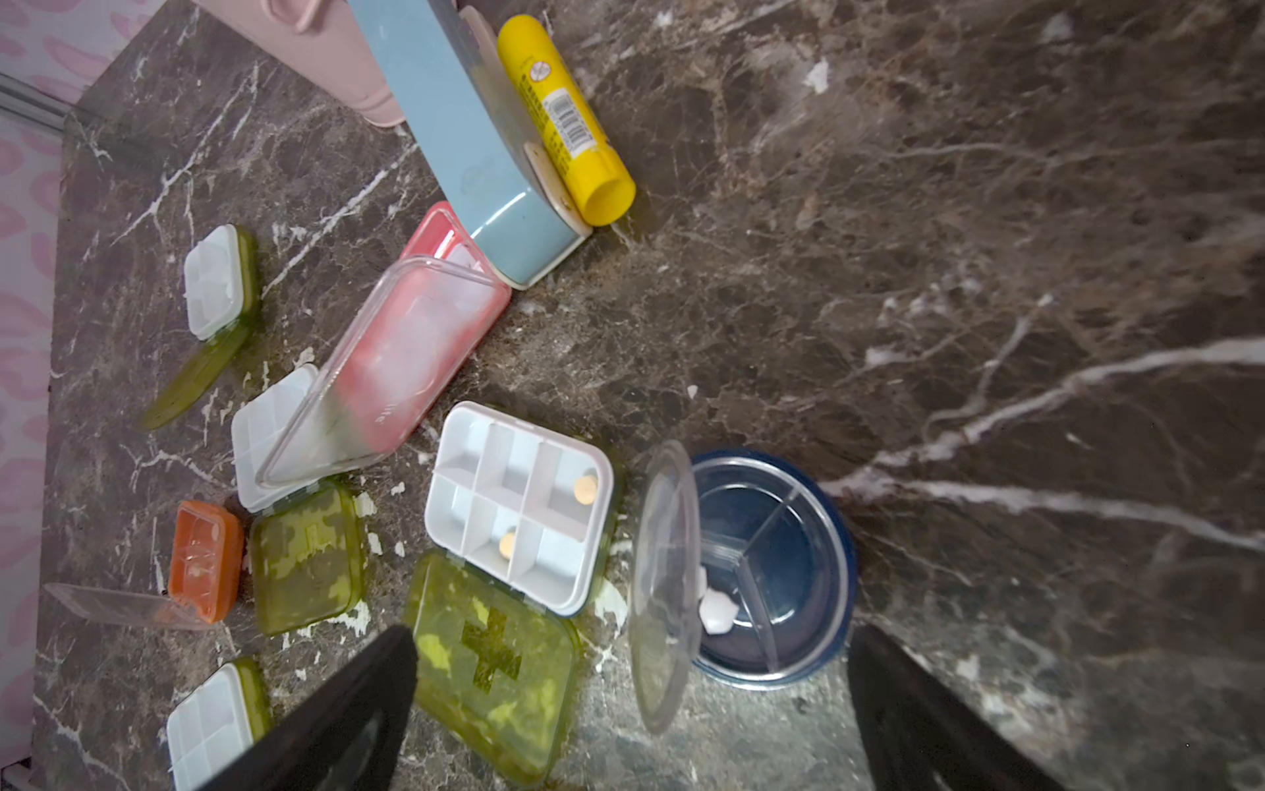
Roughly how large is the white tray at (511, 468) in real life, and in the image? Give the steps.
Actual span ~ 6.7 cm
Opposite edges: (492, 575), (544, 429)
Span in pixels = sqrt((544 - 492)**2 + (575 - 429)**2) = 155 px
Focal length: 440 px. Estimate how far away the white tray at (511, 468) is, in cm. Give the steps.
Depth = focal length * actual span / span in pixels = 440 * 6.7 / 155 = 19.0 cm
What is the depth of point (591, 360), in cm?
20.0
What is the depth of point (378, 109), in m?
0.259
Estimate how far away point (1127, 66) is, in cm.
13.0
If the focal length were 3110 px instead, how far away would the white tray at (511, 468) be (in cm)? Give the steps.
Depth = focal length * actual span / span in pixels = 3110 * 6.7 / 155 = 134.4 cm
